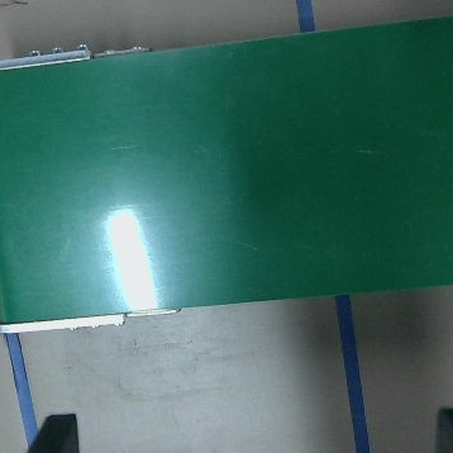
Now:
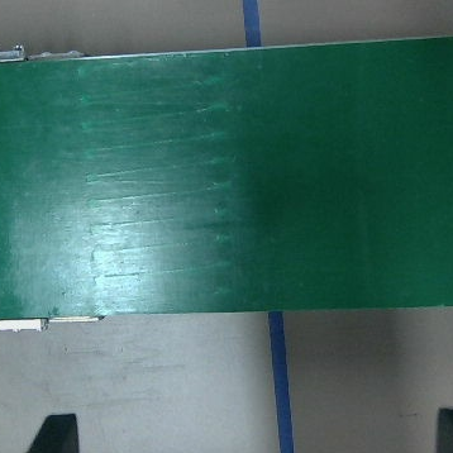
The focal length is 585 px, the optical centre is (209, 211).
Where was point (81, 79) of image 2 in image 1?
[146, 74]
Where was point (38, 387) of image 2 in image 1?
[109, 383]
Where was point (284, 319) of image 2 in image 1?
[351, 301]
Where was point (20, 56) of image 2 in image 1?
[86, 55]
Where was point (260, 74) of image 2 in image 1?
[324, 57]
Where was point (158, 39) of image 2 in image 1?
[211, 31]
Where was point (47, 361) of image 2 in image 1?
[117, 356]
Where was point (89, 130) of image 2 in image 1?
[156, 125]
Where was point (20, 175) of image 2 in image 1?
[91, 173]
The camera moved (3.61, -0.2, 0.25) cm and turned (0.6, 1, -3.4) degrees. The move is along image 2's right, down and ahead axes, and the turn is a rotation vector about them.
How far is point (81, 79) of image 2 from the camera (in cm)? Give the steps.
In image 1: (146, 74)
Lens distortion: small
Corrected for the turn = (146, 74) rotated by (-0.6, -1, 3.4) degrees = (144, 76)
Shift in x = 144 - 81 = 63 px
Pixels from centre = 144 - 209 = -65 px
Depth = (focal length × move right - pixels from centre × move ahead) / shift = (585 × 3.61 - (-65) × 0.25) / 63 = (2111.85 - (-16.25)) / 63 = 2128.1 / 63 = 33.8 cm
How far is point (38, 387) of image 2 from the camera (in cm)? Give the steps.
In image 1: (109, 383)
Lens distortion: small
Corrected for the turn = (109, 383) rotated by (-0.6, -1, 3.4) degrees = (88, 384)
Shift in x = 88 - 38 = 50 px
Pixels from centre = 88 - 209 = -121 px
Depth = (focal length × move right - pixels from centre × move ahead) / shift = (585 × 3.61 - (-121) × 0.25) / 50 = (2111.85 - (-30.25)) / 50 = 2142.1 / 50 = 42.8 cm
